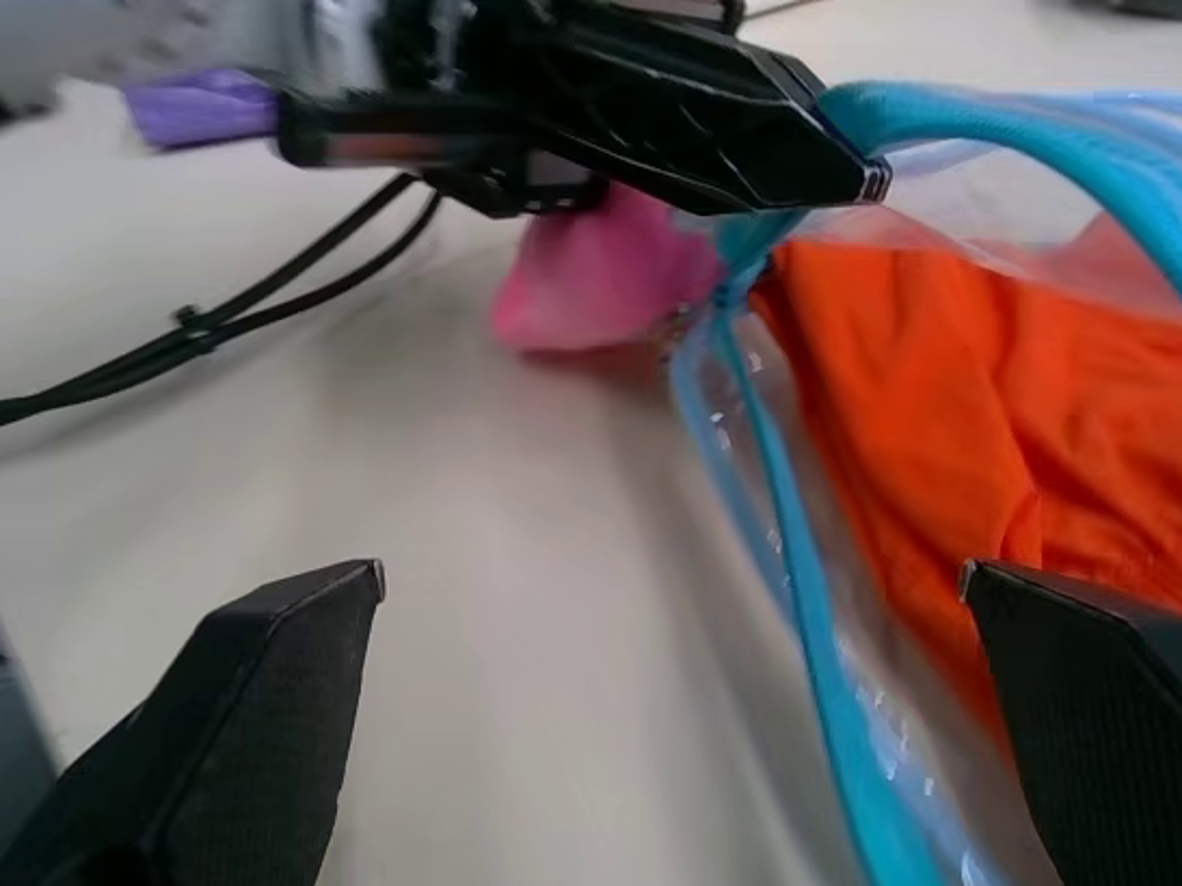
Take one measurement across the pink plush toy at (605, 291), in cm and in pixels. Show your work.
Actual span ≈ 3.7 cm
Edges: (571, 214), (628, 343)
Span in the image = √((628 - 571)² + (343 - 214)²) = 141 px
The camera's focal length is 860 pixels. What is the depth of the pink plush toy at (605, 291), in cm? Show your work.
Distance from the camera = focal length × actual span / span in the image = 860 × 3.7 / 141 = 22.6 cm
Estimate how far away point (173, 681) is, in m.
0.067
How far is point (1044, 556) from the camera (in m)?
0.177
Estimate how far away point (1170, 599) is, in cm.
16.7
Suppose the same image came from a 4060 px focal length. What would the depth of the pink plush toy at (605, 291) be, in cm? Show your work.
Distance from the camera = focal length × actual span / span in the image = 4060 × 3.7 / 141 = 106.5 cm
